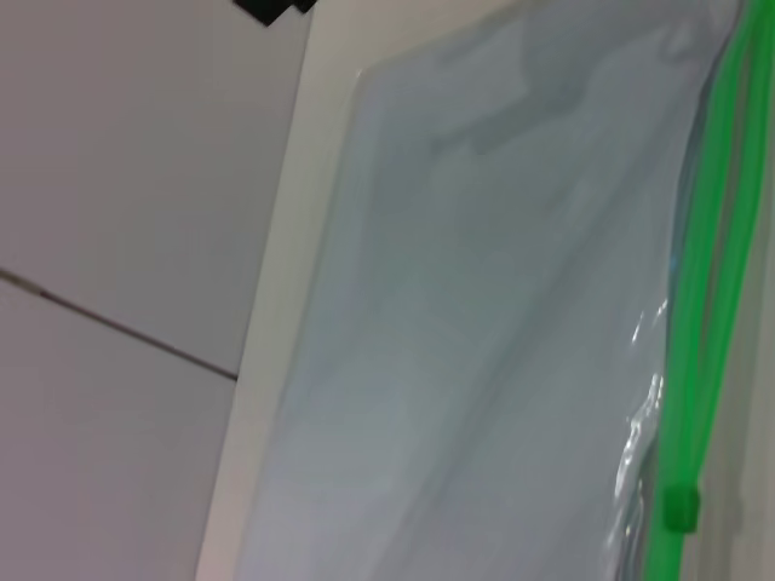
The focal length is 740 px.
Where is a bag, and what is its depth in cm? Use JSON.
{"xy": [484, 315], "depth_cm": 31.1}
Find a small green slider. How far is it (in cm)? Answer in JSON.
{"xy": [681, 510], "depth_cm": 22.4}
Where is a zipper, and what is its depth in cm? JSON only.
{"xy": [696, 328], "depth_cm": 24.5}
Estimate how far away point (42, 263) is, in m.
0.35
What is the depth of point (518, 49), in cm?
37.2
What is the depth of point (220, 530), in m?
0.37
